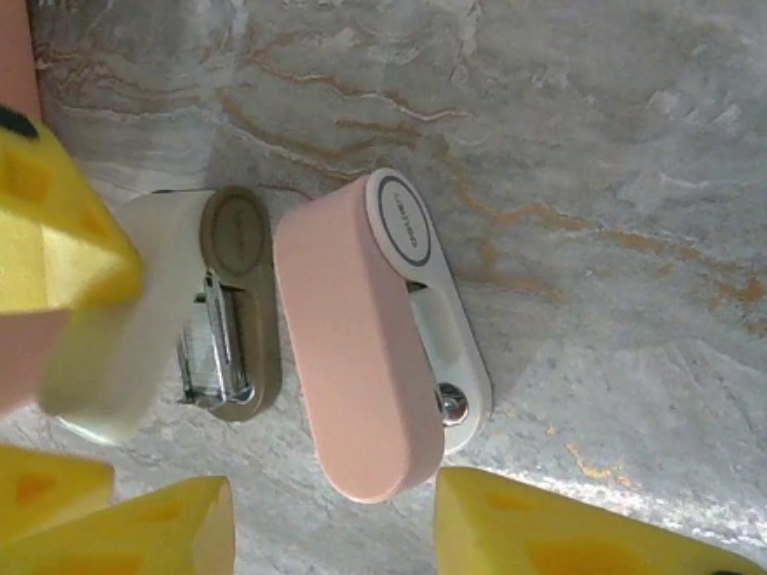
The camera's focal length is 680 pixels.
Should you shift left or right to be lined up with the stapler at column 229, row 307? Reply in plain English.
Easy: left.

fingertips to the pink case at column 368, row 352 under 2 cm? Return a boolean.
false

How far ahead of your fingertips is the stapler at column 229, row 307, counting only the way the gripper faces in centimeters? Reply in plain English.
That'd be 8.5 cm.

